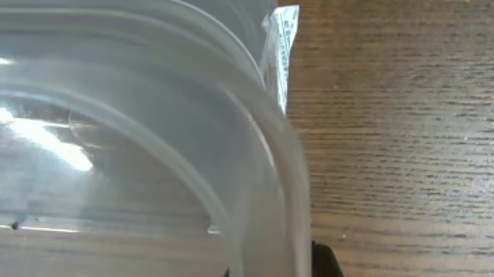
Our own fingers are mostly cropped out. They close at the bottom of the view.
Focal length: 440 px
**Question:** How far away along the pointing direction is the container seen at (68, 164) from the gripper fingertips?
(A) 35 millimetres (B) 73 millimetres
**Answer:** B

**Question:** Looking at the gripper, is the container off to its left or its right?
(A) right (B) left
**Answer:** B

